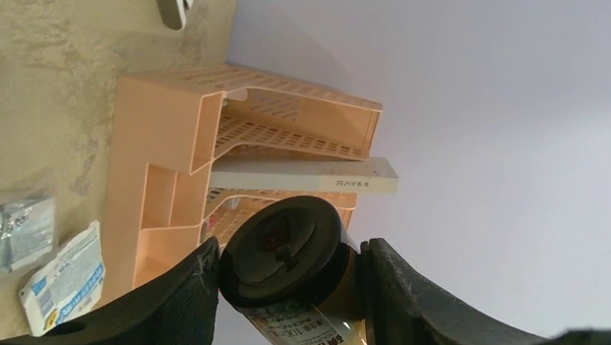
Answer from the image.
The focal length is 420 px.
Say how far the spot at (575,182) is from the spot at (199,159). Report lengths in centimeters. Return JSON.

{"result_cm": 64.2}

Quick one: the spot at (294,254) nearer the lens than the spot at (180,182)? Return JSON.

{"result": true}

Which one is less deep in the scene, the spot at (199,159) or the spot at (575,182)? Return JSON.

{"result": "spot at (199,159)"}

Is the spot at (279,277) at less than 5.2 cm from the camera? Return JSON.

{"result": false}

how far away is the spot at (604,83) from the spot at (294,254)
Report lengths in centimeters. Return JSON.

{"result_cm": 77.0}

